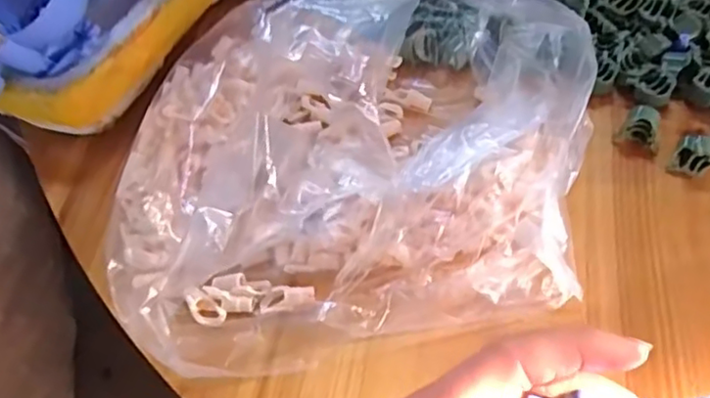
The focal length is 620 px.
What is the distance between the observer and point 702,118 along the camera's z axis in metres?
0.304

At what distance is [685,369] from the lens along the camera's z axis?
24.0 centimetres

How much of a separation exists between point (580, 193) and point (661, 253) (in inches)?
1.76

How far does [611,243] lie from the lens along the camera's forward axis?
0.899ft

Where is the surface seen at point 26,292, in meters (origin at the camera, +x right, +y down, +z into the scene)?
(-0.484, 0.140, 0.946)

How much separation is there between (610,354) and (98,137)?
278mm

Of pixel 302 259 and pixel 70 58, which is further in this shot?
pixel 70 58

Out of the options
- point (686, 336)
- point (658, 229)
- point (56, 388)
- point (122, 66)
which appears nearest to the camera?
point (686, 336)

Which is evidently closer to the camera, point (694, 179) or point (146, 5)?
point (694, 179)

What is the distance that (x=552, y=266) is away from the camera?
0.840 ft

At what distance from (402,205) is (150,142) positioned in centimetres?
13.6

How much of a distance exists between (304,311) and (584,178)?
14.6cm

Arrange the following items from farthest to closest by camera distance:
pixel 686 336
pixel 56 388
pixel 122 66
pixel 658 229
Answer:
pixel 56 388 → pixel 122 66 → pixel 658 229 → pixel 686 336

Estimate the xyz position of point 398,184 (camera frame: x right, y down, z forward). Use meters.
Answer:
(0.019, -0.006, 0.267)

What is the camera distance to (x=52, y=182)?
0.335 meters

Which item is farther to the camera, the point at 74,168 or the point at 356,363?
the point at 74,168

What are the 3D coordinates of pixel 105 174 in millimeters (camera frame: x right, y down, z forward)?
(-128, -13, 327)

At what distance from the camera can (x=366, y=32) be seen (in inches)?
9.98

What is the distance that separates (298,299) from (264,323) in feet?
0.057

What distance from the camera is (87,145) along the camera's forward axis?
1.119 feet

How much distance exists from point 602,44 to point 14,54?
29.5 cm

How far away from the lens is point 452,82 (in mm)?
337

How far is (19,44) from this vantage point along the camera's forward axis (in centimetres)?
30.8
